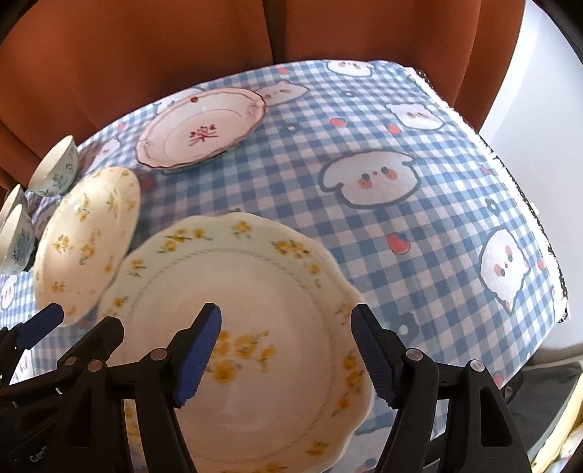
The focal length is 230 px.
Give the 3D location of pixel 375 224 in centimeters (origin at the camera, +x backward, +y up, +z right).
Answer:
(-20.8, 1.1, 7.8)

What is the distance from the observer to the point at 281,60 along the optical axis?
0.376 metres

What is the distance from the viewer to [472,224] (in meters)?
0.206

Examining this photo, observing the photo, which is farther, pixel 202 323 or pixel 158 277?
pixel 158 277

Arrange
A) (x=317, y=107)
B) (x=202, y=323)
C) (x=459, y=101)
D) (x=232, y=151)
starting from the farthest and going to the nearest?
1. (x=459, y=101)
2. (x=317, y=107)
3. (x=232, y=151)
4. (x=202, y=323)

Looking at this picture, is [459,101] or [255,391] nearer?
[255,391]

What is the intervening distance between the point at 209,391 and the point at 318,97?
399 millimetres

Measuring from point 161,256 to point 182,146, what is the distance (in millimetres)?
172

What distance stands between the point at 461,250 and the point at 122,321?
32.4 centimetres

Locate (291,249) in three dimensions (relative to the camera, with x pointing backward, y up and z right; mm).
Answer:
(-166, -9, 0)

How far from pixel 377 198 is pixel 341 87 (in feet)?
0.834

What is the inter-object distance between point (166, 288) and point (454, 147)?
401mm

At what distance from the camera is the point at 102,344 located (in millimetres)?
88

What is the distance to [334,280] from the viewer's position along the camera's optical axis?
0.492 ft

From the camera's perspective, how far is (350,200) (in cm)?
22.2

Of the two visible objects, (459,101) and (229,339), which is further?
(459,101)

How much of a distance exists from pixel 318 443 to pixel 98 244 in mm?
289

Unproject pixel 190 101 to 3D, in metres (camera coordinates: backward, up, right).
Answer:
(-0.291, 0.210, -0.152)

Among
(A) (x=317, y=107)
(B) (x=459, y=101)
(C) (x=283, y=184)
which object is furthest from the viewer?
(B) (x=459, y=101)

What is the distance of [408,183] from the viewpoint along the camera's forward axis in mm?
231

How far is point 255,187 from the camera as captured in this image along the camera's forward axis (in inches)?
9.20

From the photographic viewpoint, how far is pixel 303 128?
0.281 meters

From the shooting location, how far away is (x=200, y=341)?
83mm
